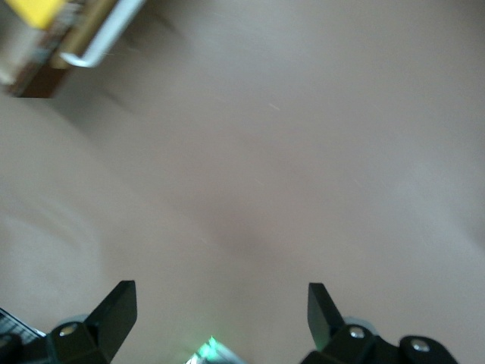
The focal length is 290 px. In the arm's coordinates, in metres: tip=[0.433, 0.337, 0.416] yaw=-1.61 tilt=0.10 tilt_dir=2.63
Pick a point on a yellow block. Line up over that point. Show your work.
Yellow block: at (38, 13)
Going straight down, the gripper lands at: (246, 170)
Error right in the image ~ -0.255 m
Error up in the image ~ 0.230 m
Image right, in the arm's axes = (cos(yaw), sin(yaw)) = (cos(-1.61), sin(-1.61)) = (-0.039, -0.999)
Image up, in the arm's axes = (-sin(yaw), cos(yaw)) = (0.999, -0.039)
Move = error right * image right + error up * image up = -0.255 * (-0.039, -0.999) + 0.230 * (0.999, -0.039) = (0.240, 0.246) m
Goal = tip + move = (0.433, 0.337) + (0.240, 0.246) = (0.673, 0.583) m
Distance to move = sqrt(0.240**2 + 0.246**2) = 0.344 m
Lined up already (within 0.02 m)? 0.344 >= 0.02, so no
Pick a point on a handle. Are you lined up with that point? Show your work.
Handle: at (115, 30)
Going straight down, the gripper lands at: (246, 170)
Error right in the image ~ -0.173 m
Error up in the image ~ 0.217 m
Image right, in the arm's axes = (cos(yaw), sin(yaw)) = (cos(-1.61), sin(-1.61)) = (-0.039, -0.999)
Image up, in the arm's axes = (-sin(yaw), cos(yaw)) = (0.999, -0.039)
Move = error right * image right + error up * image up = -0.173 * (-0.039, -0.999) + 0.217 * (0.999, -0.039) = (0.224, 0.164) m
Goal = tip + move = (0.433, 0.337) + (0.224, 0.164) = (0.657, 0.501) m
Distance to move = sqrt(0.224**2 + 0.164**2) = 0.278 m
Lined up (within 0.02 m)? 0.278 >= 0.02, so no
